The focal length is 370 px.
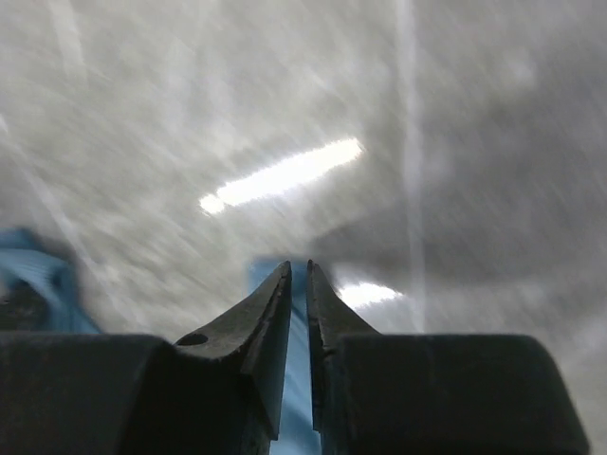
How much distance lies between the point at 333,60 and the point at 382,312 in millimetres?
104

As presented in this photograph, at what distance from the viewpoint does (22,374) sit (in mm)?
32

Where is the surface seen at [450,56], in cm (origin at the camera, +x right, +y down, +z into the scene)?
(4.7, -5.7, 12.5)

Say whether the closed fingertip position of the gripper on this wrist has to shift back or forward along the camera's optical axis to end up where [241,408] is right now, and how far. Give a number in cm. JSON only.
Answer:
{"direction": "back", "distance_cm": 8.7}

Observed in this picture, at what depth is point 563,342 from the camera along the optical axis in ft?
0.464

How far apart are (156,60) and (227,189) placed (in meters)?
0.062

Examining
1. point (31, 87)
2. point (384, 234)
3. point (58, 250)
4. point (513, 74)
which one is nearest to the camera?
point (513, 74)

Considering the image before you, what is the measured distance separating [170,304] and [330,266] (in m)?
0.094

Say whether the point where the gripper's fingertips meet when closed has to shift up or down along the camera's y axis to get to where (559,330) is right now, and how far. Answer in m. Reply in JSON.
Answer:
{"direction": "down", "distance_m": 0.021}

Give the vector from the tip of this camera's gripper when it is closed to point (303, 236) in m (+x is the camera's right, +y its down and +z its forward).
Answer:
(0.002, -0.014, 0.012)

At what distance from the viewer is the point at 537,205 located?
5.13 inches

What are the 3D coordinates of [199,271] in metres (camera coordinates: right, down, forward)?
(-0.055, 0.023, 0.185)

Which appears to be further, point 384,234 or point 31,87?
point 31,87

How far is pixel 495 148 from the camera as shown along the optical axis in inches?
5.07

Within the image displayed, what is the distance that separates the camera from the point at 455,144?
0.132 meters

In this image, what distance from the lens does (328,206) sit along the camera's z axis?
0.154 meters

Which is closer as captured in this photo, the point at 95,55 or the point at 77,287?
the point at 95,55

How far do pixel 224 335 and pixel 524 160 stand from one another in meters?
0.113

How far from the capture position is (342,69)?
136mm

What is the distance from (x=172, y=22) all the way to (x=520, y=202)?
0.498 ft

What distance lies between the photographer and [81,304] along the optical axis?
21.9 centimetres

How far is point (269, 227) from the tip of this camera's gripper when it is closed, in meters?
0.027

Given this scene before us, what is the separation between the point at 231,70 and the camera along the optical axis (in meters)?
0.149

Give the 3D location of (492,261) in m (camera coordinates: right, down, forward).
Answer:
(0.069, 0.013, 0.141)

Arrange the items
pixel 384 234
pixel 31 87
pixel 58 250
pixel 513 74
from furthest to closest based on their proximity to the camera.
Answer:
1. pixel 58 250
2. pixel 31 87
3. pixel 384 234
4. pixel 513 74

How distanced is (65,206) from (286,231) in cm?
12.7

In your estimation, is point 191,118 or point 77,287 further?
point 77,287
